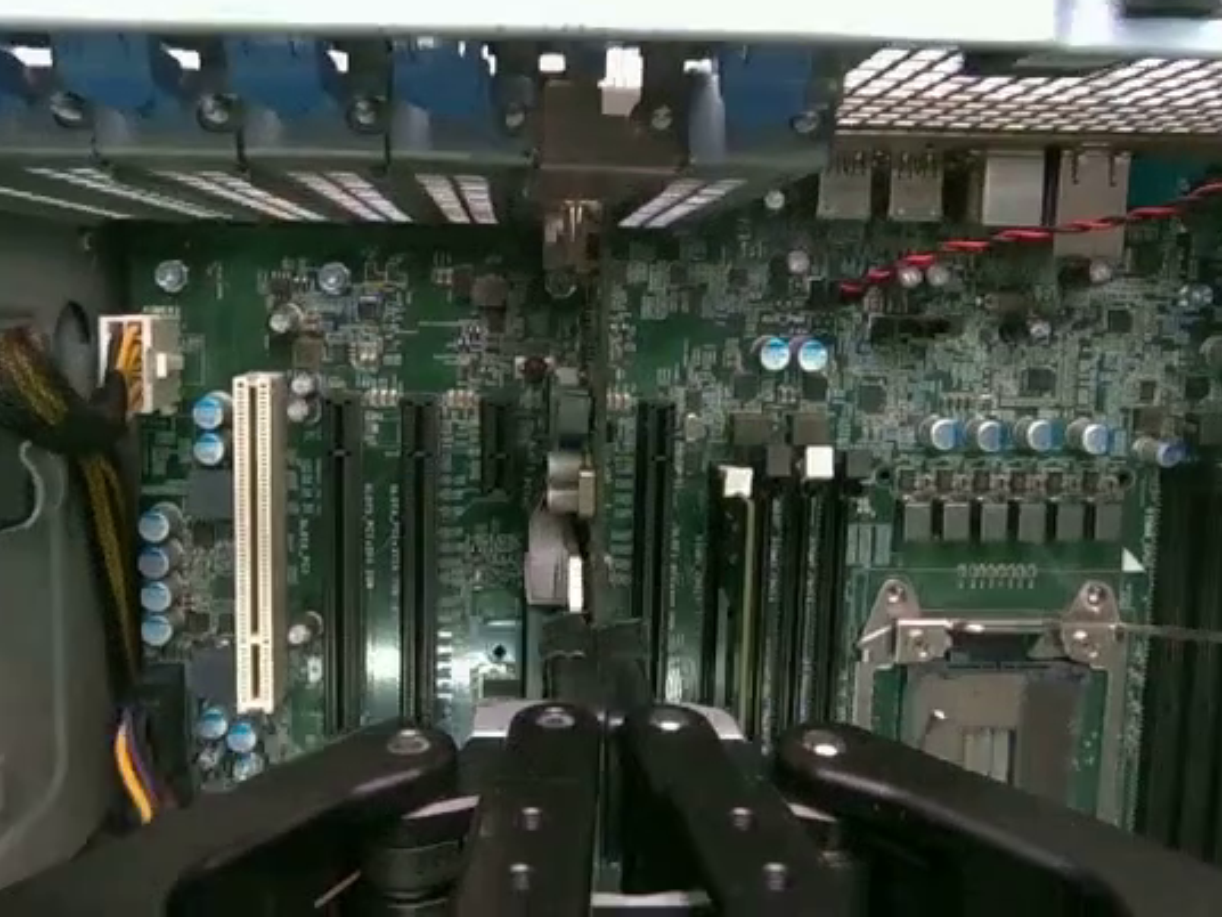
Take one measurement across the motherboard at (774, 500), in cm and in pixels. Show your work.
Real size ≈ 27.3 cm
Opposite edges: (143, 491), (1162, 507)
Apparent size = sqrt((1162 - 143)^2 + (507 - 491)^2) = 1019 px
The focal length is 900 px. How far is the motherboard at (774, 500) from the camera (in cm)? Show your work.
Distance from the camera = focal length * real size / apparent size = 900 * 27.3 / 1019 = 24.1 cm
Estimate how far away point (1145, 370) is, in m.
0.24
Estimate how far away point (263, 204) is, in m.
0.18
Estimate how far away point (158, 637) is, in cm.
22.9
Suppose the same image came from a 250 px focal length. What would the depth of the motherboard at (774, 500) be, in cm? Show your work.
Distance from the camera = focal length * real size / apparent size = 250 * 27.3 / 1019 = 6.7 cm
